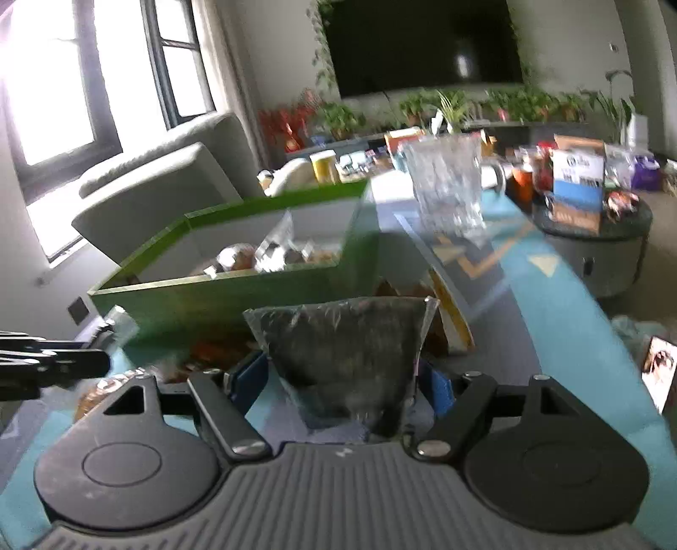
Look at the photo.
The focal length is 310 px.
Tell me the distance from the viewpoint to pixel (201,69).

Roughly 6.4 feet.

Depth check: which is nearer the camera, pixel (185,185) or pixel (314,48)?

Pixel (185,185).

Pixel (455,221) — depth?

Roughly 1.1 feet.

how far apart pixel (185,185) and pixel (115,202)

Roughly 0.8 feet.

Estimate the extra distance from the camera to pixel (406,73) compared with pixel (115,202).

Roughly 4.8 feet.

